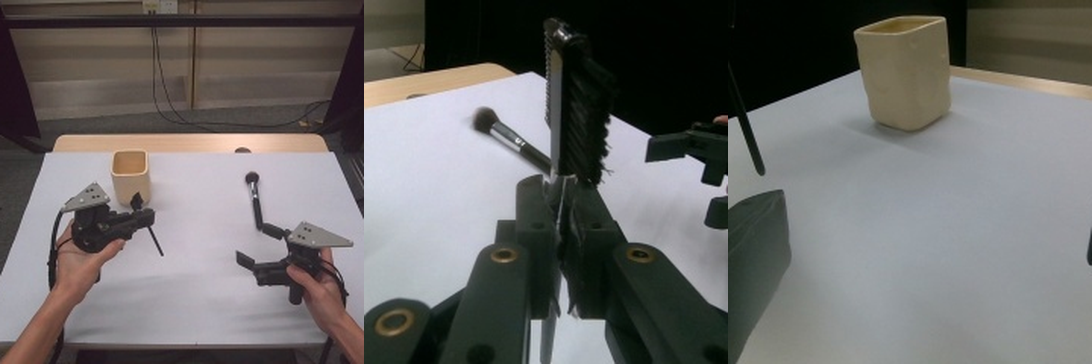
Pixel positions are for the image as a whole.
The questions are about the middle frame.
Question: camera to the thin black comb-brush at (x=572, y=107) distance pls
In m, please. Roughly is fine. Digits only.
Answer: 0.08

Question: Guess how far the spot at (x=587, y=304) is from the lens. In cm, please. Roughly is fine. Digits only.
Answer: 8

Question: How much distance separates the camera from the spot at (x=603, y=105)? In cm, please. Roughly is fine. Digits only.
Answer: 8

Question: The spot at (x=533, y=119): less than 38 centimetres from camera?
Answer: no

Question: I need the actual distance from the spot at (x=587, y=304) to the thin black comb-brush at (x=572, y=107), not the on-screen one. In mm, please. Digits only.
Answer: 49

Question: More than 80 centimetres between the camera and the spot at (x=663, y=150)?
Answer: no

